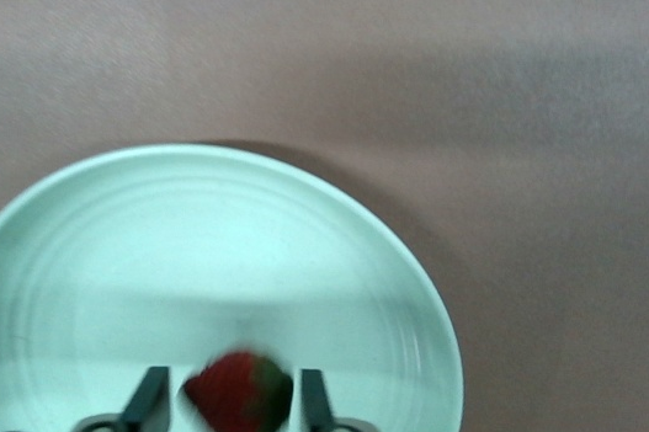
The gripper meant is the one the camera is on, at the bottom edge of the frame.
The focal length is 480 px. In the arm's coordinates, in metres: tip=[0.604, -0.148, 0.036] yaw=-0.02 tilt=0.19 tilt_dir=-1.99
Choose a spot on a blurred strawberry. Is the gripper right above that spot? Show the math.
Blurred strawberry: at (235, 396)
Going straight down, the gripper lands at: (233, 412)
Error right in the image ≈ 0.001 m
Error up in the image ≈ 0.006 m
Image right, in the arm's axes = (cos(yaw), sin(yaw)) = (cos(-0.02), sin(-0.02)) = (1.000, -0.020)
Image up, in the arm's axes = (-sin(yaw), cos(yaw)) = (0.020, 1.000)
Move = error right × image right + error up × image up = 0.001 × (1.000, -0.020) + 0.006 × (0.020, 1.000) = (0.001, 0.006) m
Goal = tip + move = (0.604, -0.148) + (0.001, 0.006) = (0.605, -0.142) m
Distance to move = √(0.001² + 0.006²) = 0.006 m
Lined up (within 0.02 m)? 0.006 < 0.02, so yes
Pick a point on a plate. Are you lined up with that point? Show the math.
Plate: at (175, 251)
Going straight down, the gripper lands at: (233, 412)
Error right in the image ≈ -0.026 m
Error up in the image ≈ 0.047 m
Image right, in the arm's axes = (cos(yaw), sin(yaw)) = (cos(-0.02), sin(-0.02)) = (1.000, -0.020)
Image up, in the arm's axes = (-sin(yaw), cos(yaw)) = (0.020, 1.000)
Move = error right × image right + error up × image up = -0.026 × (1.000, -0.020) + 0.047 × (0.020, 1.000) = (-0.025, 0.048) m
Goal = tip + move = (0.604, -0.148) + (-0.025, 0.048) = (0.579, -0.100) m
Distance to move = √((-0.025)² + 0.048²) = 0.054 m
Lined up (within 0.02 m)? 0.054 ≥ 0.02, so no
